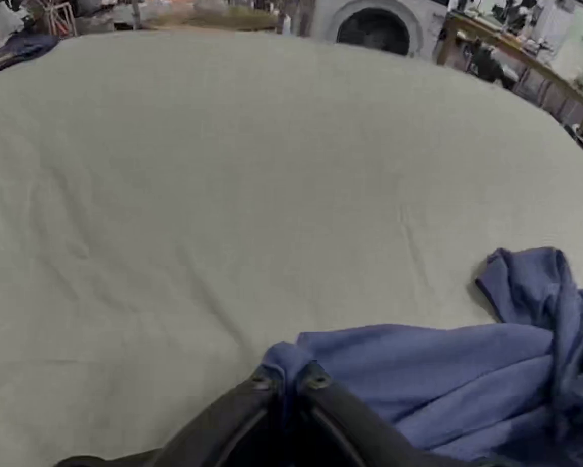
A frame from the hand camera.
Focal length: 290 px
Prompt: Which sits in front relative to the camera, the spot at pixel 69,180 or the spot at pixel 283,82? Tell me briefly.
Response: The spot at pixel 69,180, by the look of it.

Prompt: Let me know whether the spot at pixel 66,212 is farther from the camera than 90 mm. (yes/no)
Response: Yes

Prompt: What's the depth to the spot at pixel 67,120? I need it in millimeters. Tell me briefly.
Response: Somewhere near 287 mm.

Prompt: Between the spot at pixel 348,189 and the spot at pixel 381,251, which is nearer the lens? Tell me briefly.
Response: It's the spot at pixel 381,251.

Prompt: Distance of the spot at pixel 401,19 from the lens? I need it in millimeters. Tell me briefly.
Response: 987 mm from the camera.

